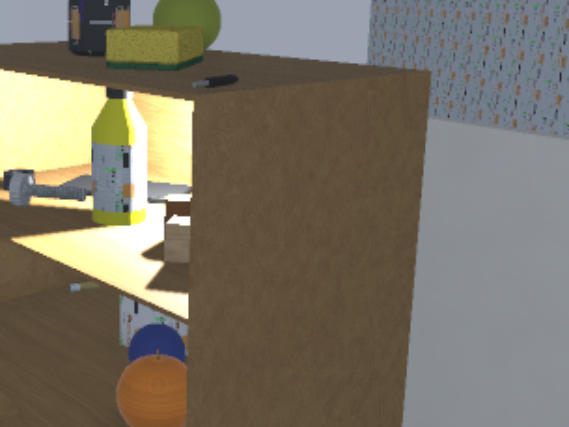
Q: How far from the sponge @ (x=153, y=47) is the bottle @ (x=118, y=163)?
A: Somewhere around 6.1in.
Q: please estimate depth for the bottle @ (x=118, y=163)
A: It's about 33.8in away.
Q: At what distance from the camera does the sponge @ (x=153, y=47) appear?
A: It's about 29.7in away.
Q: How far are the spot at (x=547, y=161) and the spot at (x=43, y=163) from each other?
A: Just about 25.3in.
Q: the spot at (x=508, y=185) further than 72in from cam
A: No.
